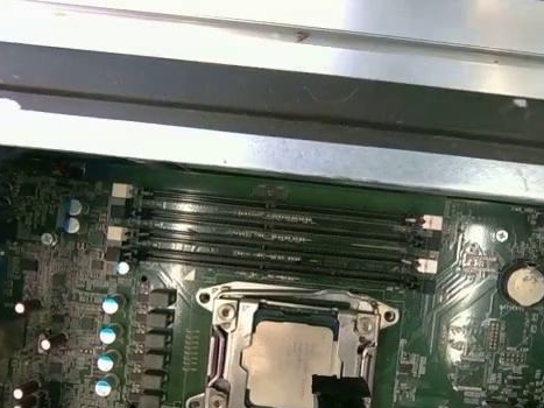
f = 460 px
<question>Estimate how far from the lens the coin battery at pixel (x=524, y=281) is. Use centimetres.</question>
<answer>Maybe 22.2 cm.</answer>
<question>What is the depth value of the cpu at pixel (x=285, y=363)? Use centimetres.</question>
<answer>Its depth is about 22.9 cm.</answer>
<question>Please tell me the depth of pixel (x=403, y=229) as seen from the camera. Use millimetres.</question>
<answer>Roughly 230 mm.</answer>
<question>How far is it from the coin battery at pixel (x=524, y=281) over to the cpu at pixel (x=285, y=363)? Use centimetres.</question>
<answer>Roughly 12.8 cm in a straight line.</answer>
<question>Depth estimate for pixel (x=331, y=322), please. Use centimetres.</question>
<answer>23.0 cm from the camera.</answer>
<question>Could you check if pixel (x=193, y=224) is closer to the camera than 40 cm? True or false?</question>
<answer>True</answer>
